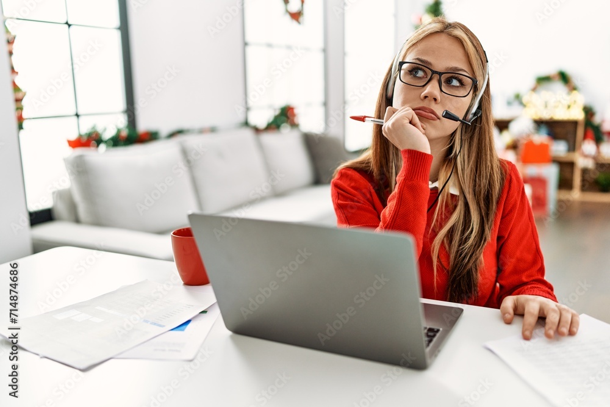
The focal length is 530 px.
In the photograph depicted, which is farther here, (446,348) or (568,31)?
(568,31)

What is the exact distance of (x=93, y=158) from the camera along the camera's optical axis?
7.83 ft

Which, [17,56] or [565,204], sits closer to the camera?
[17,56]

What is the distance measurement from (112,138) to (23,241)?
2.42 feet

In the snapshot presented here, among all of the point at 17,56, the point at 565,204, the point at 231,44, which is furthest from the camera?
the point at 565,204

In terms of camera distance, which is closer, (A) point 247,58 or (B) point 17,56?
(B) point 17,56

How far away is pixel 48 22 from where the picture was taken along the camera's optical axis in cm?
248

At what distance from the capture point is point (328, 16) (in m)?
4.92

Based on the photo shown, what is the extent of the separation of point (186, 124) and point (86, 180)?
1.08 meters

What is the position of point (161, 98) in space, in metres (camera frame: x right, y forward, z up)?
(-0.86, 3.14, 0.63)

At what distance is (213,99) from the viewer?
3.57 metres

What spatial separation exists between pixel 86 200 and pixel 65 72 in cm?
69

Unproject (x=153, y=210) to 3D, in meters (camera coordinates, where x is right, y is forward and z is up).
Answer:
(-0.73, 2.53, -0.04)

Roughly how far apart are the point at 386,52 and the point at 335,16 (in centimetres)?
150

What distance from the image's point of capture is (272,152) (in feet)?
11.7

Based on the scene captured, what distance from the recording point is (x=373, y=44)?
5.96 metres

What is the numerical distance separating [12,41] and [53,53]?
0.32m

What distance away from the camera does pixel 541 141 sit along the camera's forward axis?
4.94 m

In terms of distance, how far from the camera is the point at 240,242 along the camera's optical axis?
76cm

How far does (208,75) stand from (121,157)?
1.20 metres

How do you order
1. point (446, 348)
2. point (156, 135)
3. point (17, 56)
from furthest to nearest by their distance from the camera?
point (156, 135)
point (17, 56)
point (446, 348)

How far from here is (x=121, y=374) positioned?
0.76m

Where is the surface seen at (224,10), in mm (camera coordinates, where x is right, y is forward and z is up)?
(-552, 3598, 1321)
